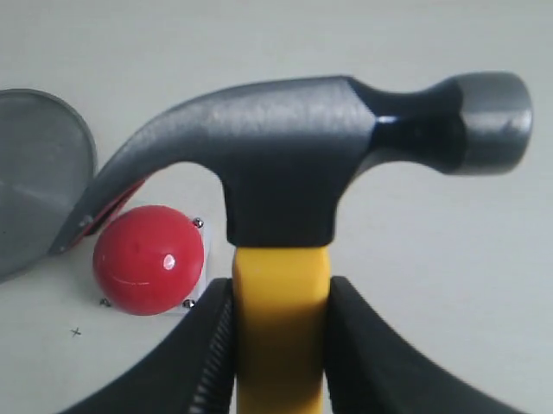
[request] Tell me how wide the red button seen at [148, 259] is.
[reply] roughly 9.3 centimeters
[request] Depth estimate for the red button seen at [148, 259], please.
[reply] About 33.6 centimeters.
